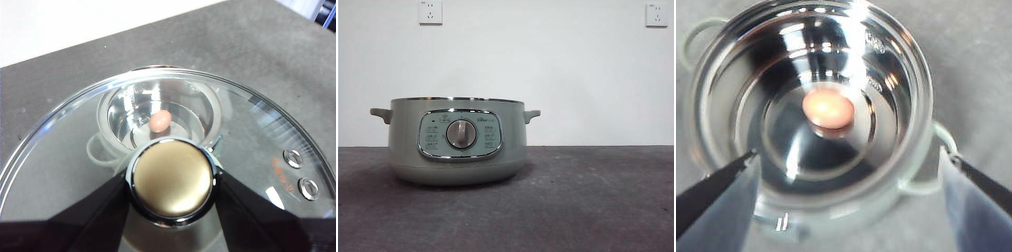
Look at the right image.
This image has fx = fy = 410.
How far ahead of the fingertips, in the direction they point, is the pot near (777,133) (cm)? 28.5cm
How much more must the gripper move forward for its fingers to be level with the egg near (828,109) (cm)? 27.8cm
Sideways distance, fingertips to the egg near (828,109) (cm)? left: 3.0cm
